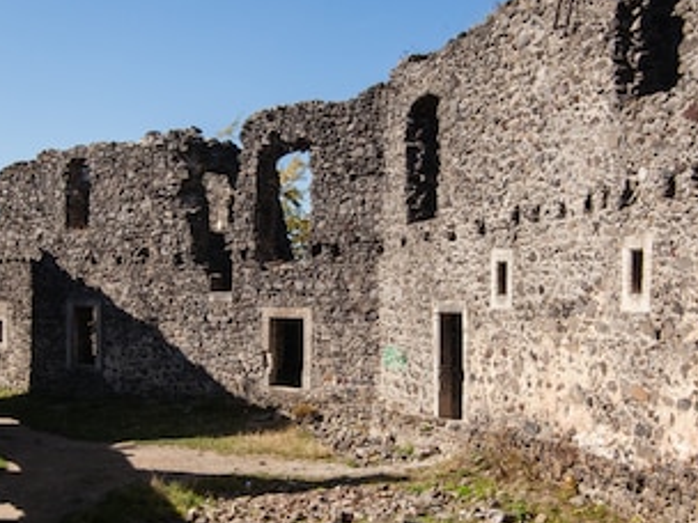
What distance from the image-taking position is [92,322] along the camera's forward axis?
26.3 m

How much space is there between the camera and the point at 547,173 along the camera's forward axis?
14.8m

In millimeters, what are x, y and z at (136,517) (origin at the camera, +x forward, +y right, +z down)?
(12917, -2489, 2999)

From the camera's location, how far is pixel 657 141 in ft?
39.9

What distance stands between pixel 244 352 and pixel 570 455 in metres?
10.6

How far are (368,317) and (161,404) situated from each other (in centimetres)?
577

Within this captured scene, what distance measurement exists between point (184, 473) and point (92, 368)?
10.2 meters

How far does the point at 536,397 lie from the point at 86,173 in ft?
51.2

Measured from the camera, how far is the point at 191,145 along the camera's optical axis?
2464cm

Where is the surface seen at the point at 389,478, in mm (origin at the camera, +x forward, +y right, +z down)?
(15953, 573, 3111)

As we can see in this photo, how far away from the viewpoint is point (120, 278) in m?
25.5

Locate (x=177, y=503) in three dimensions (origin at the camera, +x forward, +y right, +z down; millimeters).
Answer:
(13759, -2132, 3017)

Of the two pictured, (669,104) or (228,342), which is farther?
(228,342)

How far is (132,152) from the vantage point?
2552 centimetres

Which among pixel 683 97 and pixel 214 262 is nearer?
pixel 683 97

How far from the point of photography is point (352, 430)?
19908mm

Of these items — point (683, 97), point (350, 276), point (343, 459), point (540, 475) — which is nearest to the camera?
point (683, 97)

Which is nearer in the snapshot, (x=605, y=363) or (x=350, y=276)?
(x=605, y=363)

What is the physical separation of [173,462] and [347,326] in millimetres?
5104

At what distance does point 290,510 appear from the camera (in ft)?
44.1

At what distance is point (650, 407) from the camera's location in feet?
39.7

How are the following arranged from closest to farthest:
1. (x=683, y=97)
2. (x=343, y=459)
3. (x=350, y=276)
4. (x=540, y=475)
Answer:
(x=683, y=97)
(x=540, y=475)
(x=343, y=459)
(x=350, y=276)

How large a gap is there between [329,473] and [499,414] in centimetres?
275
